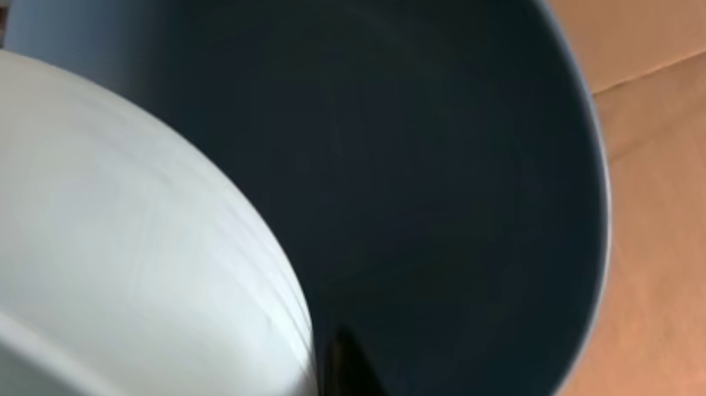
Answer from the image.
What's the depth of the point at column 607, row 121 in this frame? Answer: 19.4 inches
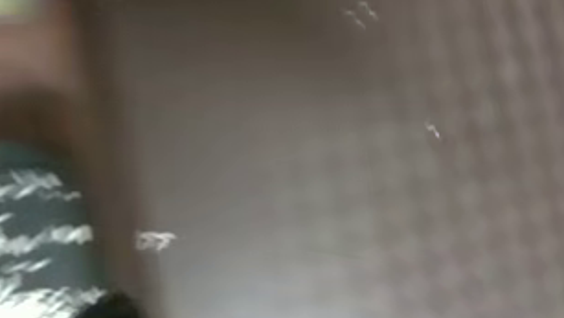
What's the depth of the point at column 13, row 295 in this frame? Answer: 9.9 inches
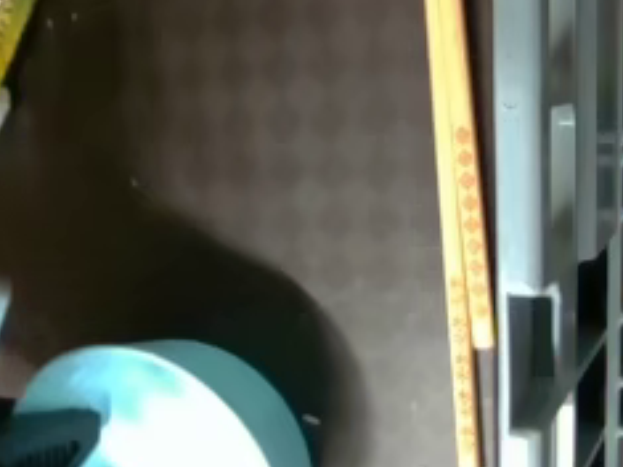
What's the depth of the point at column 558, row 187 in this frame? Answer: 7.2 inches
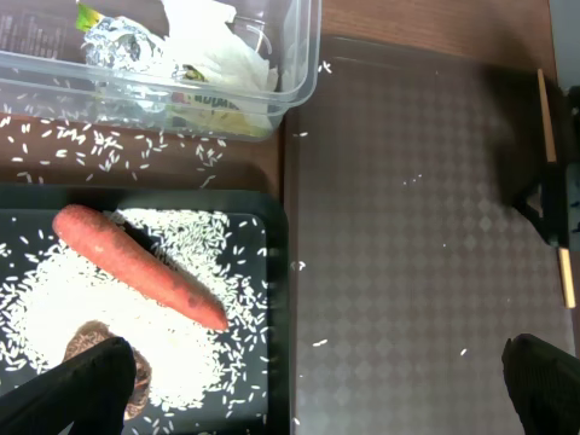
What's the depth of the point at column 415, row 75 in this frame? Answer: 14.4 inches
